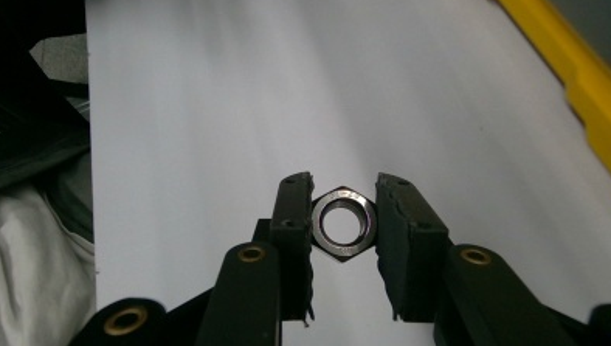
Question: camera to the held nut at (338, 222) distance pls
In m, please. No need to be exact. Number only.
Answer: 0.19

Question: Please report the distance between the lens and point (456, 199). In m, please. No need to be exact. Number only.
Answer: 0.19

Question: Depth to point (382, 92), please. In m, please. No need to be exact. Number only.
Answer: 0.22

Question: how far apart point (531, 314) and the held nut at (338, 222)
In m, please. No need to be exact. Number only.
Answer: 0.14

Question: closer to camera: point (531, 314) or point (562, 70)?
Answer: point (531, 314)

